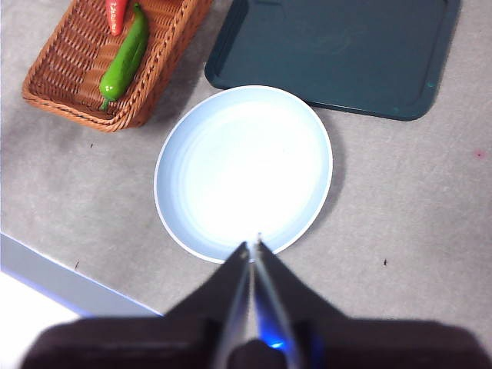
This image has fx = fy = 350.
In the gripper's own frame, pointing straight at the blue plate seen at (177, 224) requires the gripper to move down.
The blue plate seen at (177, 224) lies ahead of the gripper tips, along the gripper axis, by 10 in.
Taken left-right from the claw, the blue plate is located 3 in left.
